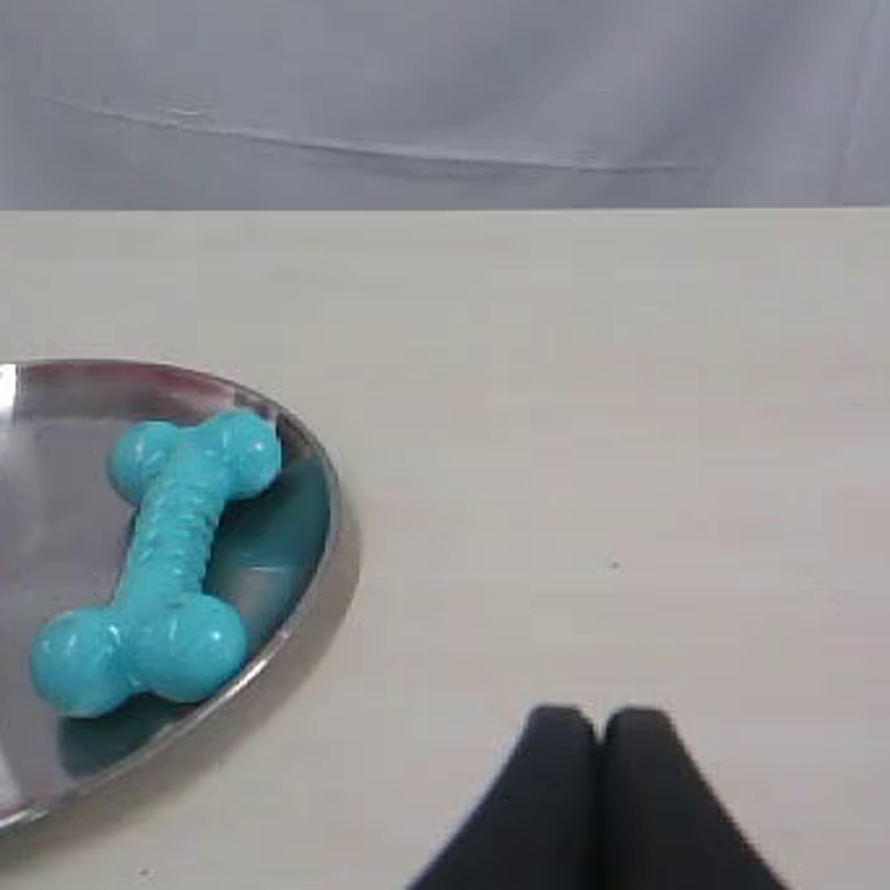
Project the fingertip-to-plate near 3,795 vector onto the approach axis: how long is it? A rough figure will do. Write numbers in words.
Two hundred millimetres
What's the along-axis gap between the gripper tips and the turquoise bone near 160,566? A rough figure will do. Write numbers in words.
Two hundred sixty-four millimetres
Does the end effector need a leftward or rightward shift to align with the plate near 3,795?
Left
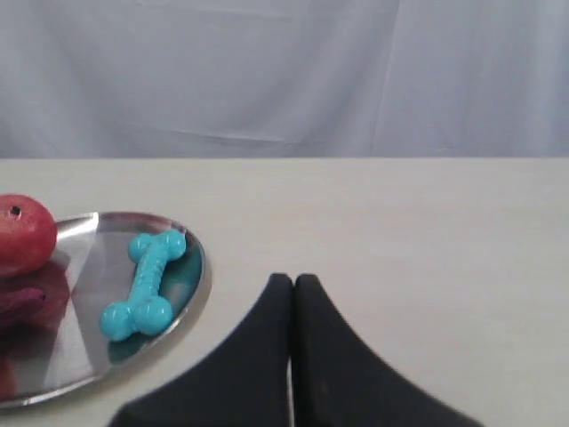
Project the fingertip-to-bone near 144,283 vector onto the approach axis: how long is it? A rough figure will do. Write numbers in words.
Two hundred fifty-four millimetres
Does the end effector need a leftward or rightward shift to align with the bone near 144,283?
Left
